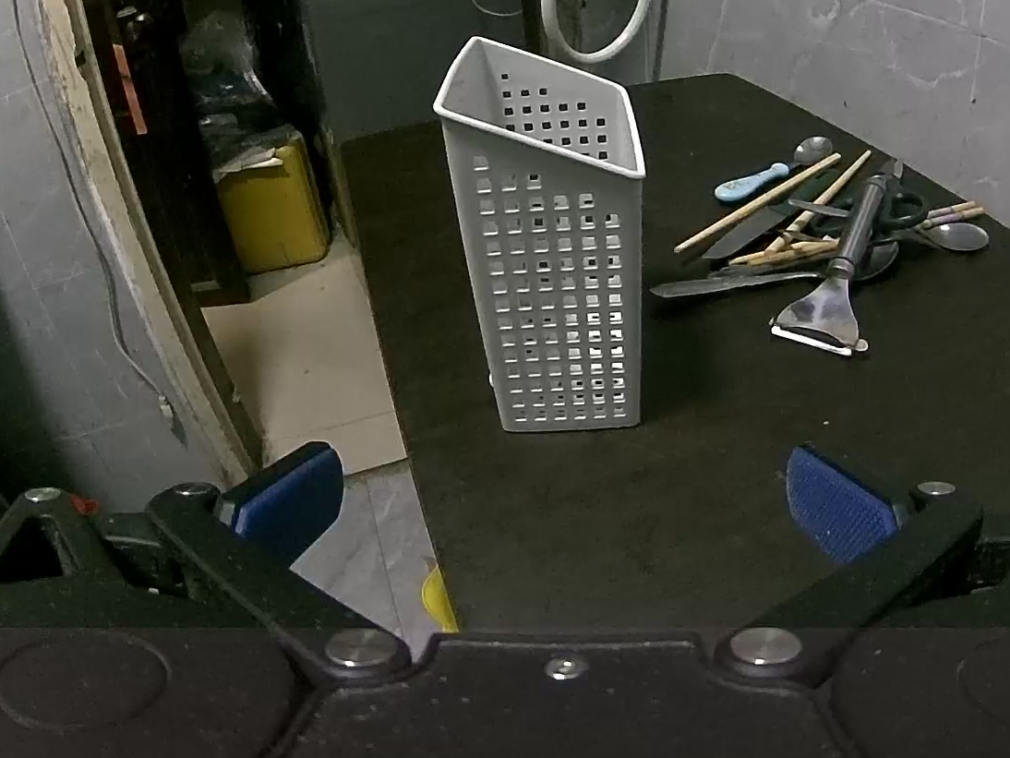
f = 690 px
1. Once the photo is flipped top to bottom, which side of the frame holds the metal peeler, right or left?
right
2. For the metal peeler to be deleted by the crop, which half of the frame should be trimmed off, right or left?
right
